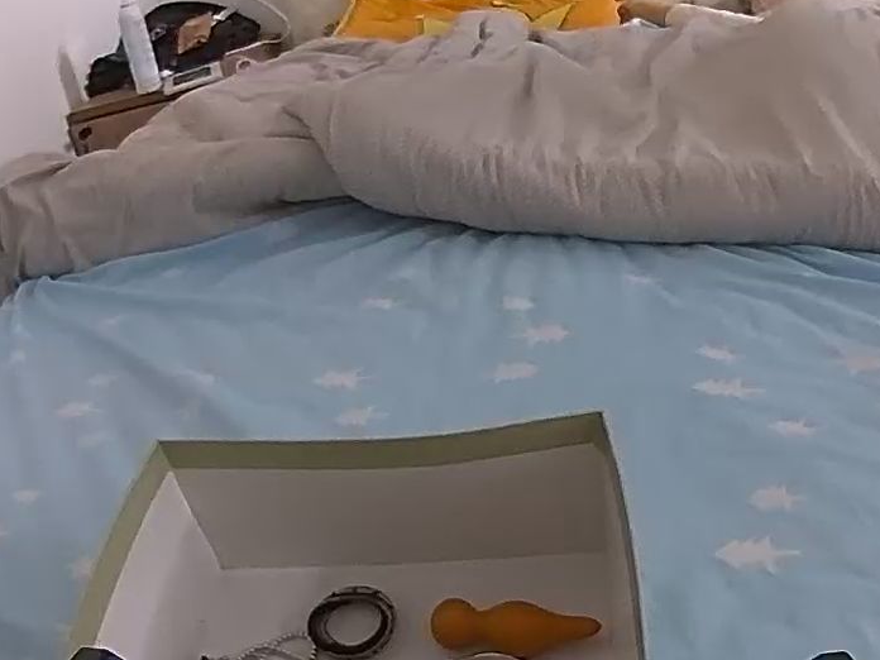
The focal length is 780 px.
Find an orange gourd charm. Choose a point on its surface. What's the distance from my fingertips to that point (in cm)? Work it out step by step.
Where the fingertips would meet: at (460, 645), depth ≈ 12.9 cm
Orange gourd charm: at (522, 629), depth ≈ 38.5 cm
Ahead = object depth - fingertip depth = 38.5 - 12.9 = 25.6 cm
Right of the fingertips ≈ 3.4 cm
Down from the fingertips ≈ 6.4 cm
Distance = sqrt(ahead^2 + right^2 + down^2) = sqrt(25.6^2 + 3.4^2 + 6.4^2) = 26.6 cm
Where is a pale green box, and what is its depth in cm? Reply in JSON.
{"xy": [226, 544], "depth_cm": 44.5}
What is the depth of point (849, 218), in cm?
62.7
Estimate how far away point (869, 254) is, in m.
0.639
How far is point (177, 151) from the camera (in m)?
0.781
